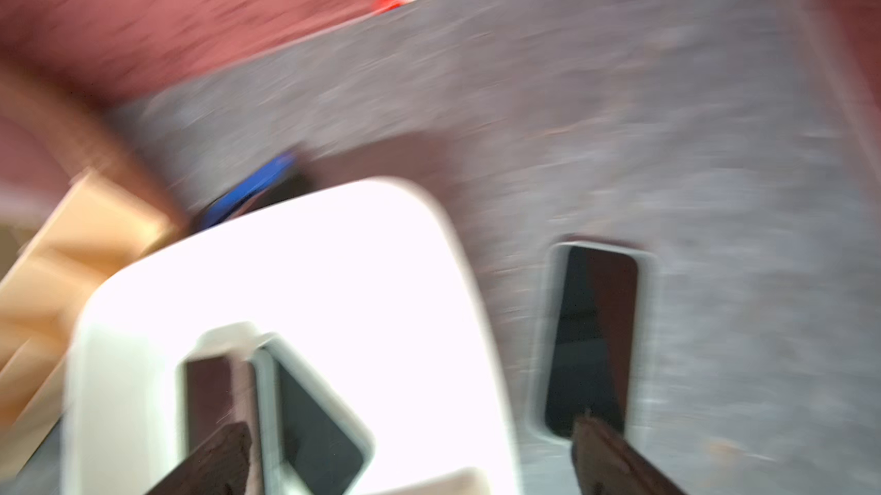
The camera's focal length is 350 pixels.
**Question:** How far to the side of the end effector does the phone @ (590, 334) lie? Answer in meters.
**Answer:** 0.150 meters right.

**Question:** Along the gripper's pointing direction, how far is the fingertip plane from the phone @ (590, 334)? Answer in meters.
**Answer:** 0.166 meters.

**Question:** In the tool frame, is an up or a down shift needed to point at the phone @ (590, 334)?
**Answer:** Down.

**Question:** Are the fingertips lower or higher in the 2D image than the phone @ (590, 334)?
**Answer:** Lower.

